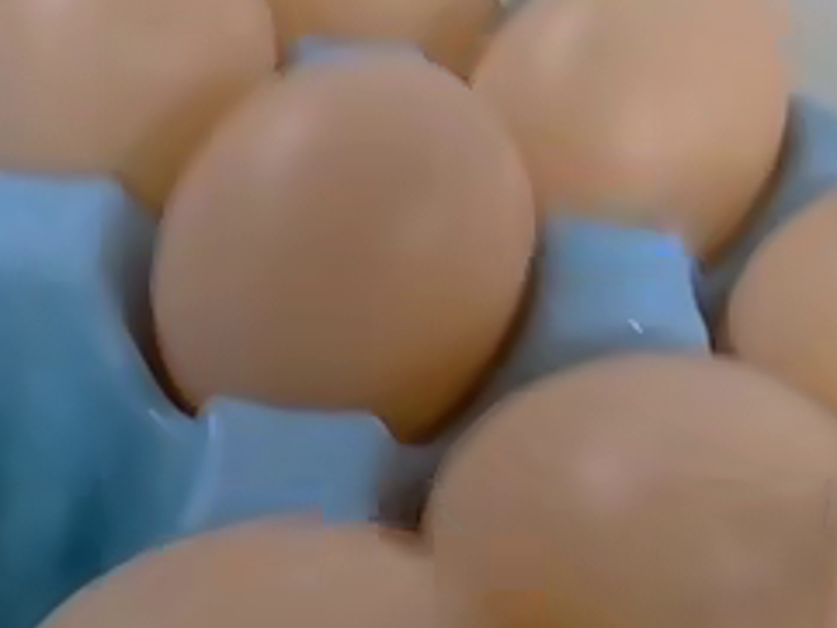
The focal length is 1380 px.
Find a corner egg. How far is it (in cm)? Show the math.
Location: (637, 78)
Endpoints: (496, 39), (782, 123)
Apparent span = √((782 - 496)² + (123 - 39)²) = 298 px
Real span ≈ 3.8 cm
Distance from the camera = focal length × real span / apparent span = 1380 × 3.8 / 298 = 17.6 cm
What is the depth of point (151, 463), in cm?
14.7
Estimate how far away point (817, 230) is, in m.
0.152
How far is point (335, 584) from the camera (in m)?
0.109
